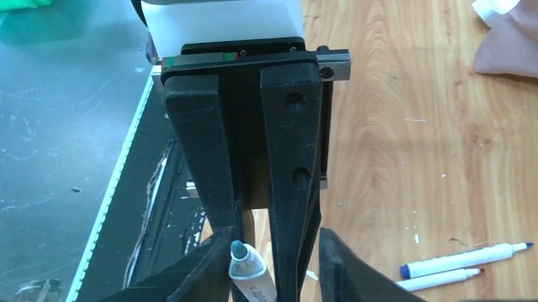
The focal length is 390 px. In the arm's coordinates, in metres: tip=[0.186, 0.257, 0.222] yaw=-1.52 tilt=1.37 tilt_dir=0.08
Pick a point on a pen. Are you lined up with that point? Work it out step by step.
Pen: at (498, 253)
Where the gripper would land if lowered straight down: (281, 253)
Offset right in the picture ~ 0.155 m
Offset up in the picture ~ 0.051 m
Picture right, in the arm's axes = (cos(yaw), sin(yaw)) = (cos(-1.52), sin(-1.52)) = (0.051, -0.999)
Picture up, in the arm's axes = (-sin(yaw), cos(yaw)) = (0.999, 0.051)
Move = offset right * picture right + offset up * picture up = 0.155 * (0.051, -0.999) + 0.051 * (0.999, 0.051) = (0.059, -0.152) m
Target = tip + move = (0.186, 0.257) + (0.059, -0.152) = (0.245, 0.105) m
Distance to move = sqrt(0.059**2 + (-0.152)**2) = 0.163 m
Lined up (within 0.02 m)? 0.163 >= 0.02, so no
